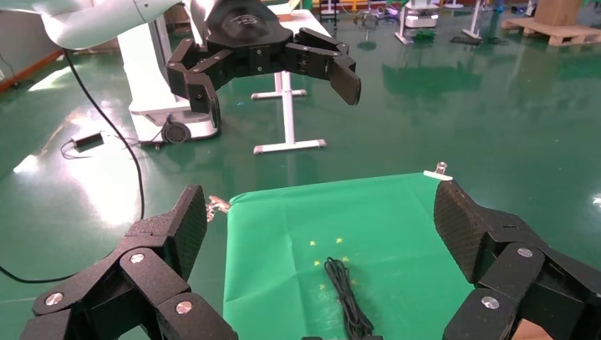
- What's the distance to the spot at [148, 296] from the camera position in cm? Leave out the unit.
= 8.5
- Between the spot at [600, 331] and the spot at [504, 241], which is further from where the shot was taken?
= spot at [504, 241]
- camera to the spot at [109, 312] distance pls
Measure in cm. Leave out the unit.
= 9.2
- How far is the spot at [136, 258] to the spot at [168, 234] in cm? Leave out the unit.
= 1.4
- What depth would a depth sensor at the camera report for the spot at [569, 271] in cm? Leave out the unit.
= 9.4
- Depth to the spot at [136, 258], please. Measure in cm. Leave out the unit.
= 9.8
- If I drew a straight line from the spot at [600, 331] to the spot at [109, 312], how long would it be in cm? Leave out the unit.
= 11.8
